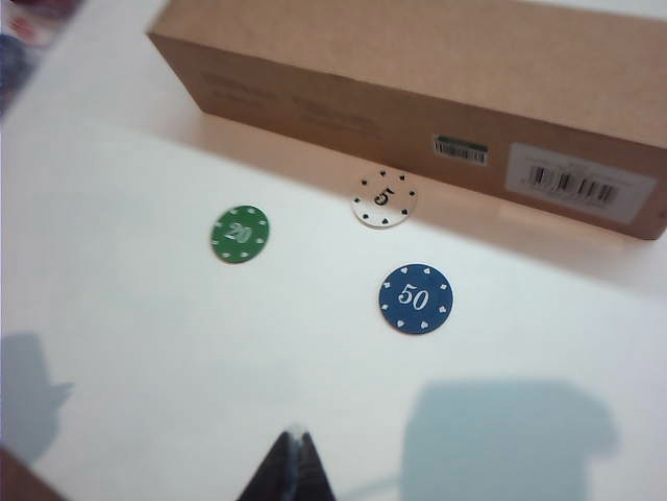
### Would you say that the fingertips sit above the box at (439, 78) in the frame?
No.

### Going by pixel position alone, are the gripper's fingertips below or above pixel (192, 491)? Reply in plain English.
The gripper's fingertips appear above pixel (192, 491) in the 2D image.

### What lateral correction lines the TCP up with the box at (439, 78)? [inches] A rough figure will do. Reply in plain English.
To be in line with the box at (439, 78), the fingertips should slide 2 in to the right.

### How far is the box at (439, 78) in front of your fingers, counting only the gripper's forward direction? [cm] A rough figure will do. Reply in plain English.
Depth-wise, along the approach, the box at (439, 78) lies in front of the fingers by 16 cm.

